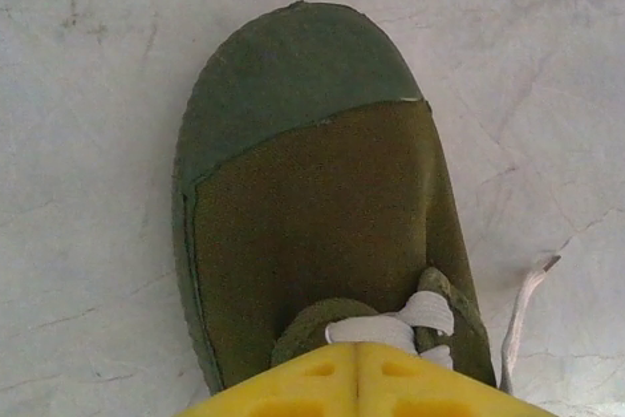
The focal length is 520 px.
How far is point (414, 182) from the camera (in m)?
0.168
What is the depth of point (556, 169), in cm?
27.1
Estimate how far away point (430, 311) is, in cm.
14.5
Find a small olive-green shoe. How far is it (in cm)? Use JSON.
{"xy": [313, 198], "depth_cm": 15.2}
